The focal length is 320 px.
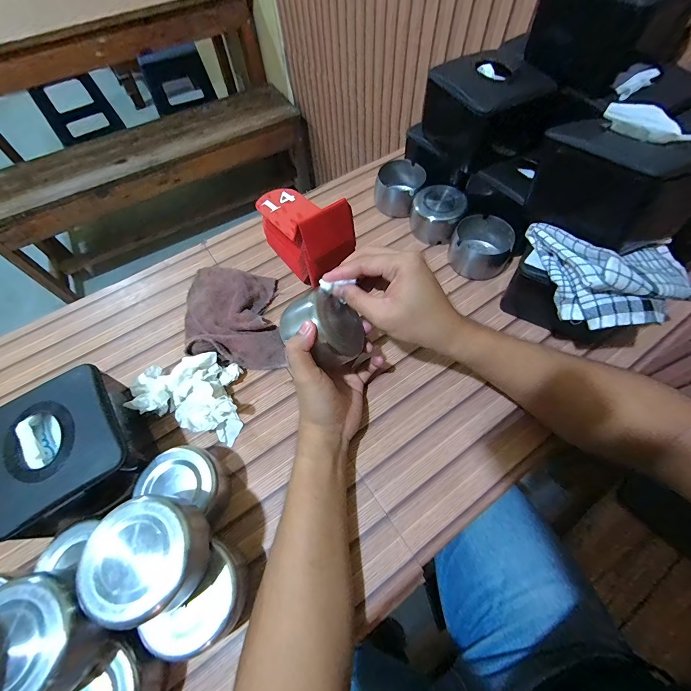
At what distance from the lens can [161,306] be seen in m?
0.477

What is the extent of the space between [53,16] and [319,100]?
138.9cm

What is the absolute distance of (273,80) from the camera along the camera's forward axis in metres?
1.391

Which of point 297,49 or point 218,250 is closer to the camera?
point 218,250

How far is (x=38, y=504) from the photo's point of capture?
0.273 meters

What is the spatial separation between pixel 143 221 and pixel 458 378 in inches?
66.52

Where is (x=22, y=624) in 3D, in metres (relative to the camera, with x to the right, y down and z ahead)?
(-0.218, 0.189, 0.220)

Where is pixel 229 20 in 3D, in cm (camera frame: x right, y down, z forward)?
(-42.8, -119.8, 119.9)

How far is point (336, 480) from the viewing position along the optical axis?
0.309 m

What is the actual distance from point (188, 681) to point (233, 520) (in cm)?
12.3

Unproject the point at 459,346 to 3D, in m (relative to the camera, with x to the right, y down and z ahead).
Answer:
(0.110, 0.001, 0.313)

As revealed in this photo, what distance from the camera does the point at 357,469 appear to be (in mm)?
356

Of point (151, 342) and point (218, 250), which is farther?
point (218, 250)

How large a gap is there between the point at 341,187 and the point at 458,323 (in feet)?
1.359

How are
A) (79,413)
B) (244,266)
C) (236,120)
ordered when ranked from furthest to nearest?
1. (236,120)
2. (244,266)
3. (79,413)

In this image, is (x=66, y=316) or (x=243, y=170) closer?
(x=66, y=316)

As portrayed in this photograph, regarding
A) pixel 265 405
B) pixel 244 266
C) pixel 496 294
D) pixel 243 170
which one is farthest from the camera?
pixel 243 170

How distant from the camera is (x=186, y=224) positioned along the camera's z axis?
1.607 meters

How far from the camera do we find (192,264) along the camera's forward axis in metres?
0.509

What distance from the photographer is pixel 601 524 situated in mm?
584

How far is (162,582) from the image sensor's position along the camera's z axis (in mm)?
234

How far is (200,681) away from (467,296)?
19.81 inches

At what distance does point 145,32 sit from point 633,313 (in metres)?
1.620
